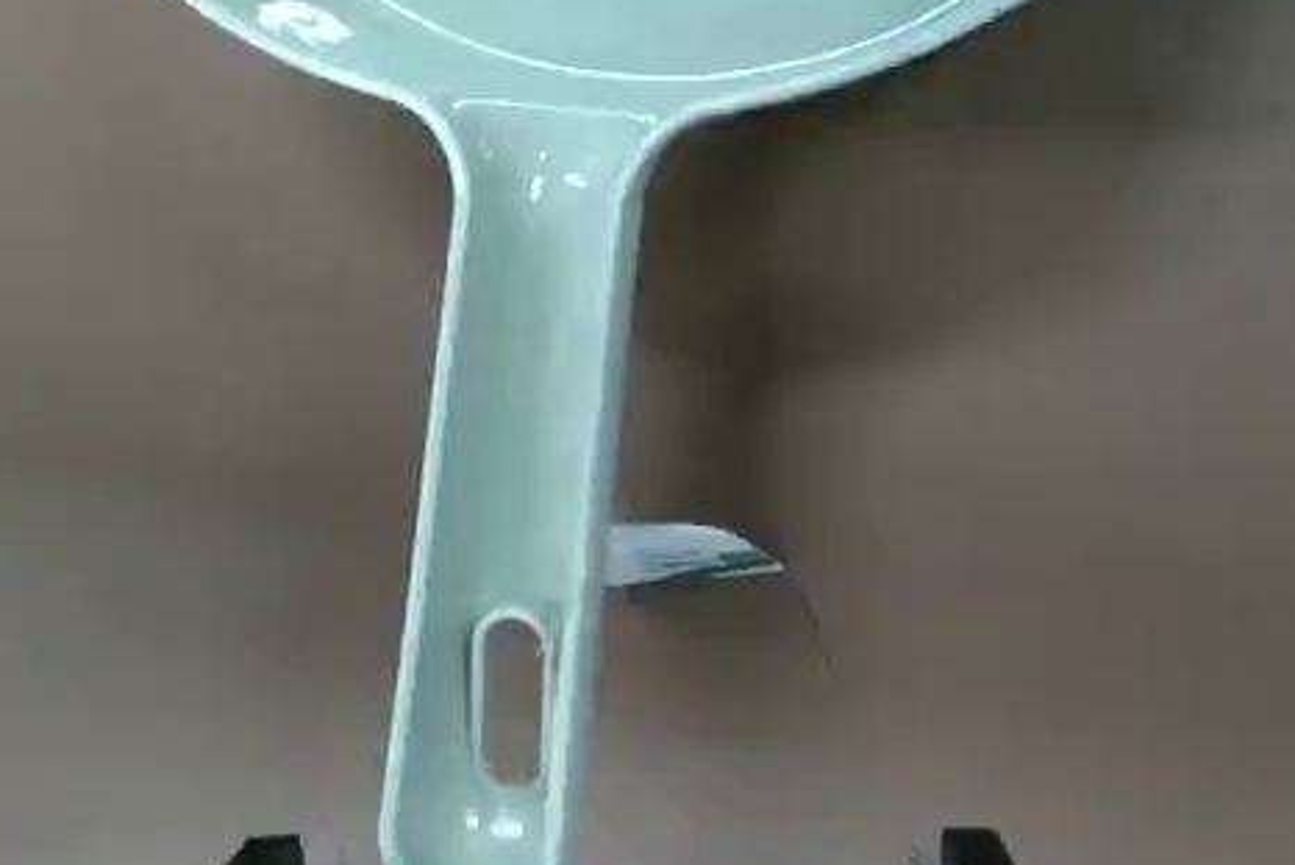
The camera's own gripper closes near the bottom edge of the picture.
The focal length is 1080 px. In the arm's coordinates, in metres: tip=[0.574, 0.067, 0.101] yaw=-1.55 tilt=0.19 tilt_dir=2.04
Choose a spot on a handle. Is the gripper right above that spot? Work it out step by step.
Handle: pixel (551, 179)
Where the gripper would land: (726, 618)
Gap right in the picture ≈ -0.019 m
Gap up in the picture ≈ 0.094 m
Picture right, in the arm's axes = (cos(yaw), sin(yaw)) = (cos(-1.55), sin(-1.55)) = (0.021, -1.000)
Picture up, in the arm's axes = (-sin(yaw), cos(yaw)) = (1.000, 0.021)
Move = gap right × picture right + gap up × picture up = -0.019 × (0.021, -1.000) + 0.094 × (1.000, 0.021) = (0.094, 0.021) m
Goal = tip + move = (0.574, 0.067) + (0.094, 0.021) = (0.668, 0.088) m
Distance to move = √(0.094² + 0.021²) = 0.096 m
Lined up (within 0.02 m)? 0.096 ≥ 0.02, so no
